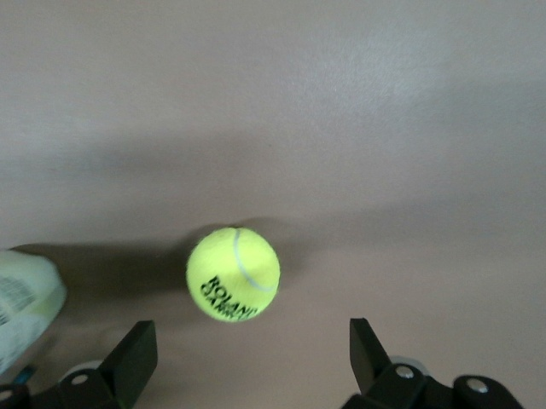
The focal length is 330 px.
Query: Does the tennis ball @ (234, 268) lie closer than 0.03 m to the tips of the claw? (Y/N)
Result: N.
